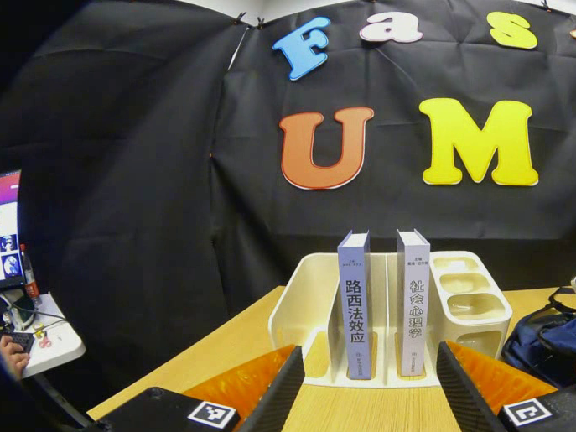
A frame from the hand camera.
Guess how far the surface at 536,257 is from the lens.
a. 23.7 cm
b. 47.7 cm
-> b. 47.7 cm
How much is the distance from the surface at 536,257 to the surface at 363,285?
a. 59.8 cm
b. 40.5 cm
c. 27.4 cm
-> a. 59.8 cm
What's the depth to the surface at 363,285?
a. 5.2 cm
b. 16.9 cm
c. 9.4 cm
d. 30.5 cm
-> d. 30.5 cm
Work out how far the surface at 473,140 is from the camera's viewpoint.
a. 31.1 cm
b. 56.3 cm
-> b. 56.3 cm
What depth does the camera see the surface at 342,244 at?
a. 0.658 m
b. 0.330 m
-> b. 0.330 m
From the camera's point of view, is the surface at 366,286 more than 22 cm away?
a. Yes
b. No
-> a. Yes
